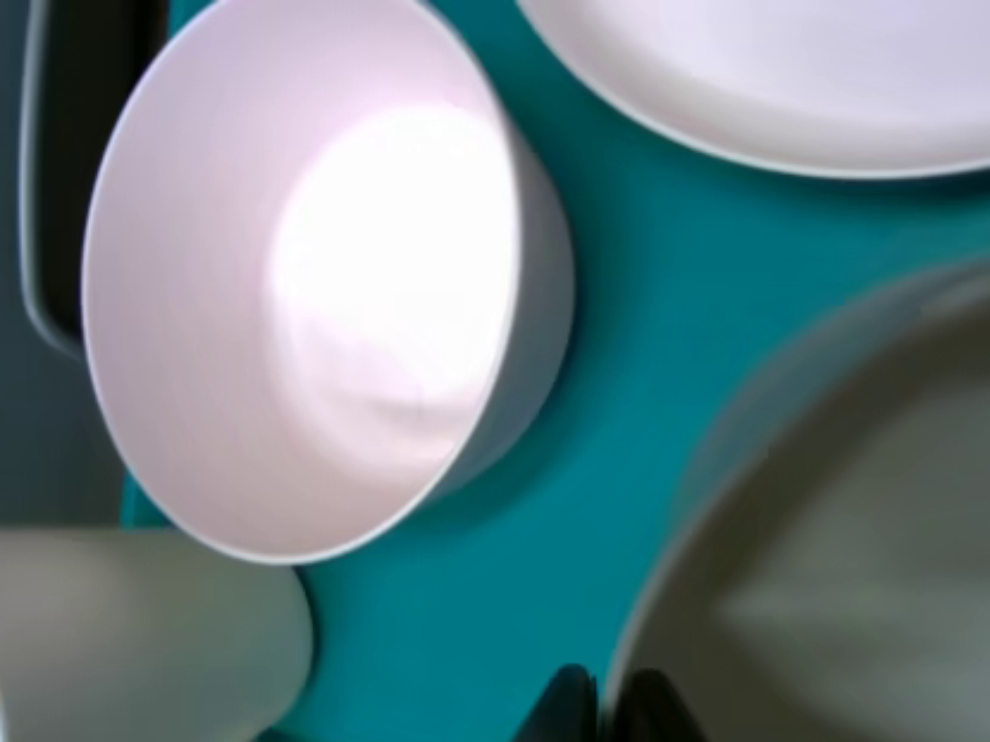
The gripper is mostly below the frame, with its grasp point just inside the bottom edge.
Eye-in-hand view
measured fingertip distance to the plate at column 819, row 87 - 5.0 inches
the white cup at column 77, row 657 lateral position vs fingertips - left by 4.0 inches
estimated depth of the white cup at column 77, row 657 - 5.7 inches
